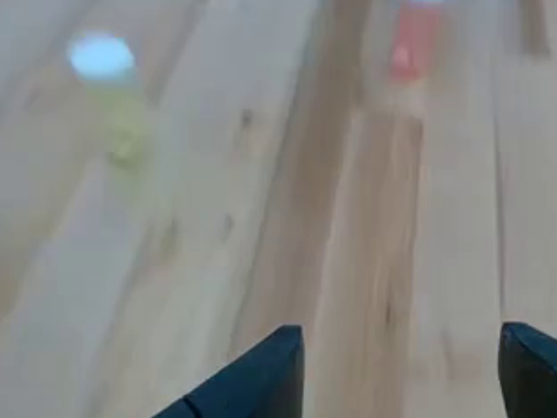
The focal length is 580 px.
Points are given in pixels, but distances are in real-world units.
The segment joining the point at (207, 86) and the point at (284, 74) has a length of five centimetres.
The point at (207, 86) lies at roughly thirty-six centimetres from the camera.
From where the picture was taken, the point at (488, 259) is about twenty-eight centimetres away.
